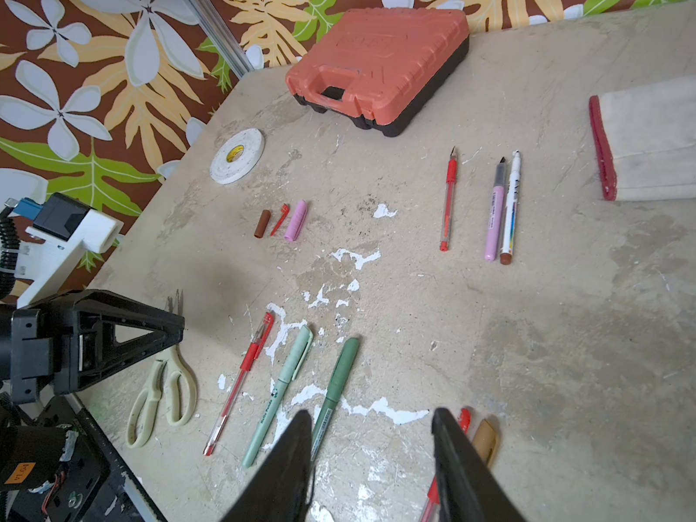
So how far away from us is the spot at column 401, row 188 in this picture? 37.1cm
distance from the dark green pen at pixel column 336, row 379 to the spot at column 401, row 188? 22.7cm
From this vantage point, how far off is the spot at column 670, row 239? 22.1cm
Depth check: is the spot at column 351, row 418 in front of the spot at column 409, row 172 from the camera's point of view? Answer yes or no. yes
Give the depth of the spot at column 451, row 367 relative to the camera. 25.5cm
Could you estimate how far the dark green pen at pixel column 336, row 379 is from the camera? 28.6cm
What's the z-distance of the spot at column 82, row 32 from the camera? 57.4cm
